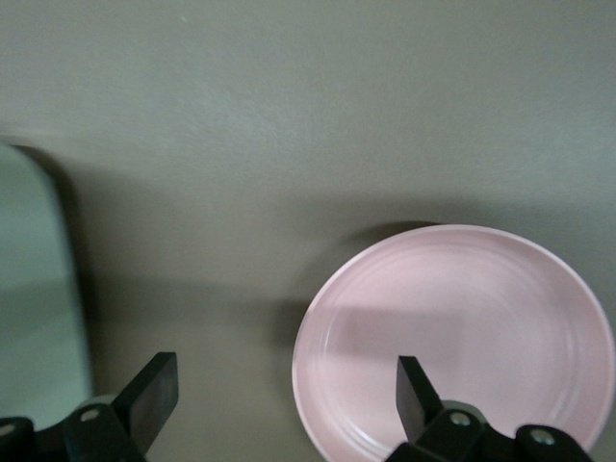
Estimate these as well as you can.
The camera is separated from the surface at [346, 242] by 9.9 inches.
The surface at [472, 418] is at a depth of 4.2 inches.
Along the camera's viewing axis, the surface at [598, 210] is 9.3 inches out.
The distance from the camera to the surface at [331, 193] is 9.7 inches.
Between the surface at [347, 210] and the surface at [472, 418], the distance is 6.3 inches.
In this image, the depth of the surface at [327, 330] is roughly 10.1 inches.
